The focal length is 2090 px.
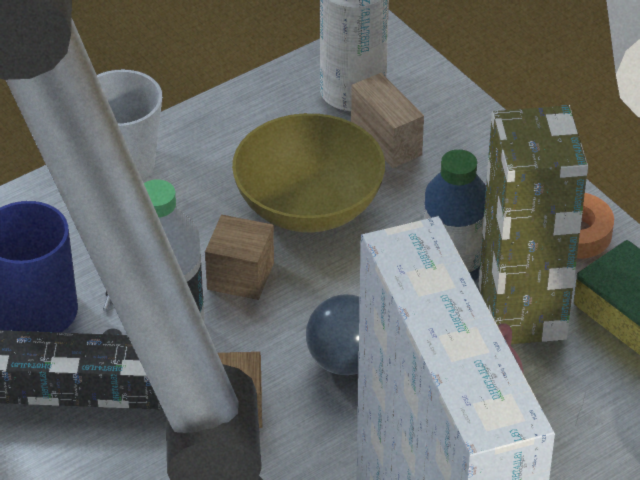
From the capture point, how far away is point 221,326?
1.77 meters

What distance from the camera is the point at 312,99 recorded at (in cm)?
197.7

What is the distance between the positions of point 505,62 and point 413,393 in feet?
6.33

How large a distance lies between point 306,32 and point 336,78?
141.5cm

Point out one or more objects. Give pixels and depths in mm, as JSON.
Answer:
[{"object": "box", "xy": [532, 221], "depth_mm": 1656}, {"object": "bowl", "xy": [308, 171], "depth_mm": 1900}]

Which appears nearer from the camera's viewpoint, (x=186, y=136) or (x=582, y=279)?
(x=582, y=279)

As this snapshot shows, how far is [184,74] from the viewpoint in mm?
3265

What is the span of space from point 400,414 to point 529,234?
0.27m

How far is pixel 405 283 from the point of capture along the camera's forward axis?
1.41 meters

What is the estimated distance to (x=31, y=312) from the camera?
173.7 cm

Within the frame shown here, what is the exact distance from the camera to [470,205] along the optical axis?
174.5 cm

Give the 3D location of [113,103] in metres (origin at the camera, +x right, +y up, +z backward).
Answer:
(-0.187, 0.124, -1.900)

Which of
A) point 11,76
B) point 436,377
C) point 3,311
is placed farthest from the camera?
point 3,311

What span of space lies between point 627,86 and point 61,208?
0.69m

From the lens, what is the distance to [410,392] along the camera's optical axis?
1.42m

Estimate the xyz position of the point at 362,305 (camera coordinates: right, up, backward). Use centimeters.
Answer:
(3.0, -4.7, -149.0)

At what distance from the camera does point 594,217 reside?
6.044 ft

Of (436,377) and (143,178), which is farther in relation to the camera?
(143,178)
